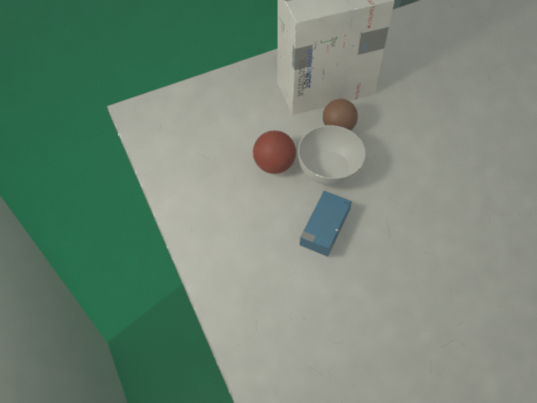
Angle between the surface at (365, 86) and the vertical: 0 deg
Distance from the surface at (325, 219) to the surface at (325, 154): 0.13 m
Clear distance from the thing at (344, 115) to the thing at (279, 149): 0.07 m
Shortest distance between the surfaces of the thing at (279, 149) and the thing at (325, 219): 0.06 m
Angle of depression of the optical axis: 57 deg
